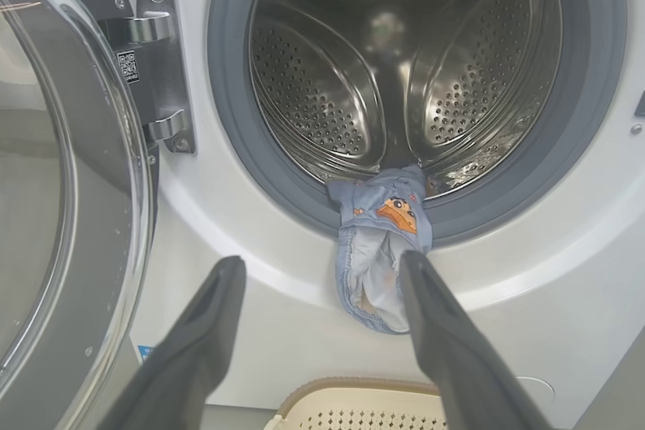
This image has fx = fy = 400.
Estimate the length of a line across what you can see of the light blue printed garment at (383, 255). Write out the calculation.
Physical span: about 16.9 cm
Edges: (376, 176), (391, 333)
Span in pixels = sqrt((391 - 376)^2 + (333 - 176)^2) = 158 px
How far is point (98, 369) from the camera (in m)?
0.203
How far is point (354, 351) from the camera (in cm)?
48.0
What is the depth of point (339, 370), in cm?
49.9
